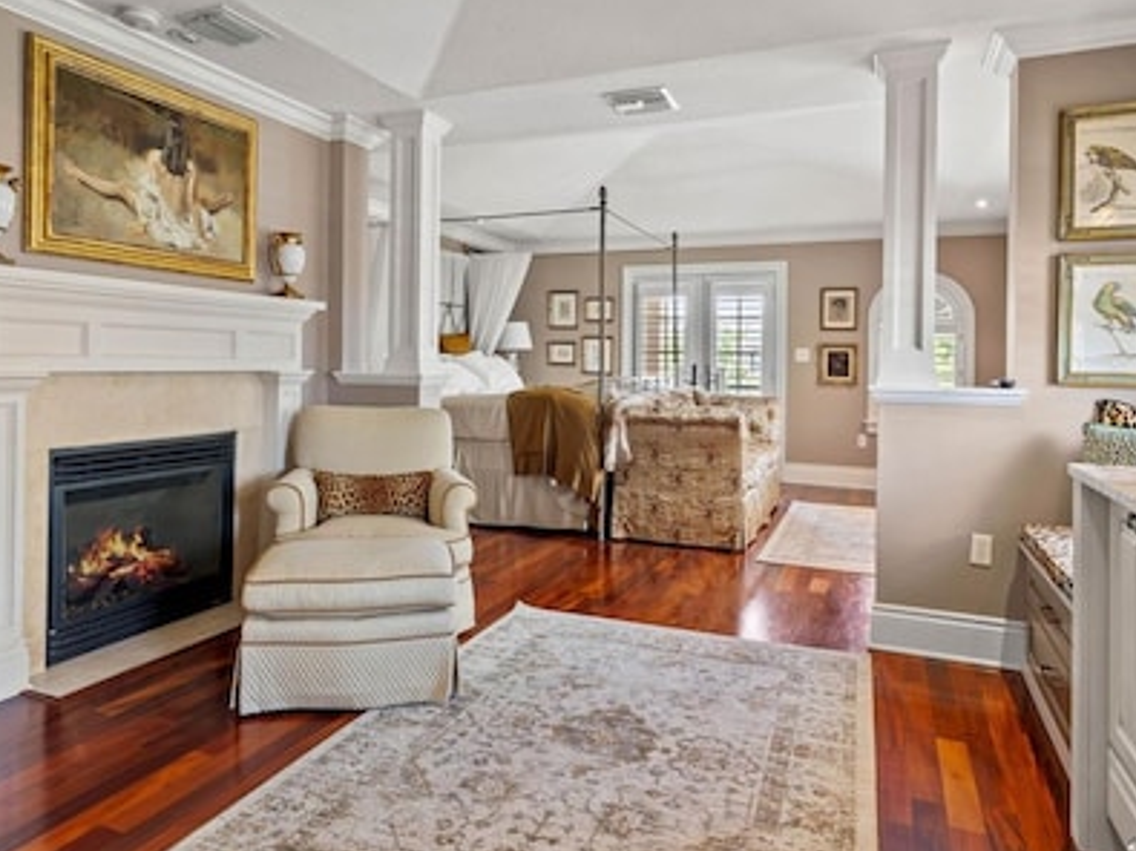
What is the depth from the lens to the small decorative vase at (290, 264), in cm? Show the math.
Opposite edges: (287, 231), (287, 297)
Real span across the view ≈ 33.3 cm
Apparent span = 297 - 231 = 66 px
Focal length ≈ 790 px
Depth = focal length · real span / apparent span = 790 · 33.3 / 66 = 398.6 cm
